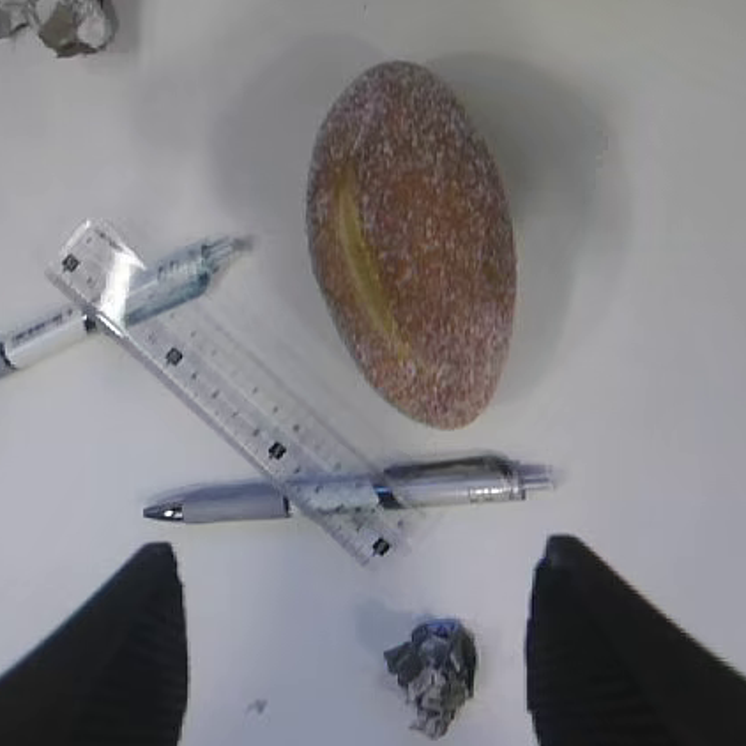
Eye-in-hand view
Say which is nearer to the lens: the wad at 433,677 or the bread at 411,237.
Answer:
the bread
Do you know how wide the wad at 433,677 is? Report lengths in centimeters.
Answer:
around 3 cm
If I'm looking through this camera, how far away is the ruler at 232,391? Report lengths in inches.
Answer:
around 12 in
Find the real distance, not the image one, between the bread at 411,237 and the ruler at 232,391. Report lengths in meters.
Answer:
around 0.10 m
